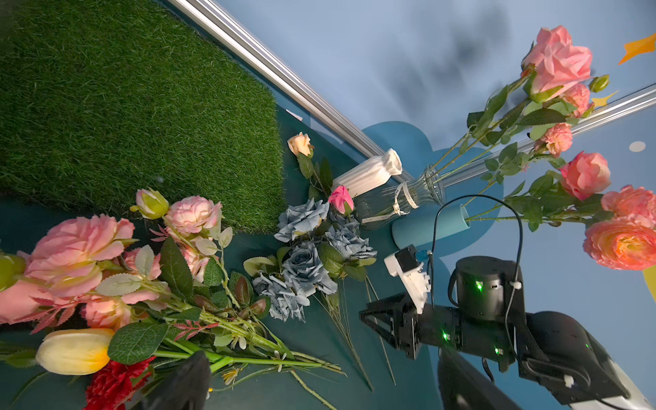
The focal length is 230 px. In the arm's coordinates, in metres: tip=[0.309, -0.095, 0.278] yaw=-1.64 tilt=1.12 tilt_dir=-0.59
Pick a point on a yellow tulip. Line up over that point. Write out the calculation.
Yellow tulip: at (70, 349)
Where the gripper would land: (172, 341)
Gap right in the picture ≈ -0.073 m
Gap up in the picture ≈ -0.003 m
Picture right, in the arm's axes = (cos(yaw), sin(yaw)) = (cos(-1.64), sin(-1.64)) = (-0.069, -0.998)
Picture up, in the arm's axes = (-sin(yaw), cos(yaw)) = (0.998, -0.069)
Move = gap right × picture right + gap up × picture up = -0.073 × (-0.069, -0.998) + (-0.003) × (0.998, -0.069) = (0.002, 0.073) m
Target = tip + move = (0.309, -0.095) + (0.002, 0.073) = (0.311, -0.022) m
Length of the move = √(0.002² + 0.073²) = 0.073 m
Lined up to begin with (within 0.02 m)? 0.073 ≥ 0.02, so no
